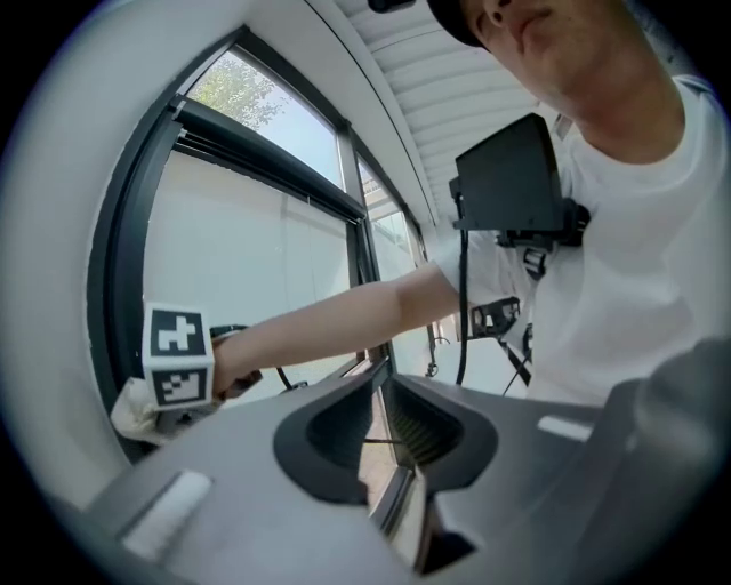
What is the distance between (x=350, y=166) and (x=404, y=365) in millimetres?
1286

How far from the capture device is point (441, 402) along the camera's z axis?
0.211ft

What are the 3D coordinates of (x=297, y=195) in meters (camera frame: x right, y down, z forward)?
(-0.276, -0.352, 0.576)

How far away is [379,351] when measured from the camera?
2.483 ft

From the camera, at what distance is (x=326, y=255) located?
2.301 ft

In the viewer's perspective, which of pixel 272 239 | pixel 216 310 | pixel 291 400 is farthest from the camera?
pixel 272 239

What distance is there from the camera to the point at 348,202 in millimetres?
732

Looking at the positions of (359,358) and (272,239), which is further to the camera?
(359,358)

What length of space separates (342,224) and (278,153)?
17.90 inches

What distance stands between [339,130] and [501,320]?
9.051 feet

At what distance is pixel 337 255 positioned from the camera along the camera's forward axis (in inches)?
30.20

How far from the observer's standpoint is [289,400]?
66 millimetres

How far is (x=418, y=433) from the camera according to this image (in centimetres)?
7.2

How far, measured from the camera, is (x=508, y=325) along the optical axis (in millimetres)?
2013

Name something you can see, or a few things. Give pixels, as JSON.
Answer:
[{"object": "person", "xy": [617, 227]}]

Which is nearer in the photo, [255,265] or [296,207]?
[255,265]

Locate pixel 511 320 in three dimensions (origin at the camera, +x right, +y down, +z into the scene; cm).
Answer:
(198.6, 44.9, 201.7)

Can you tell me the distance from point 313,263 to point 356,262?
0.243 metres
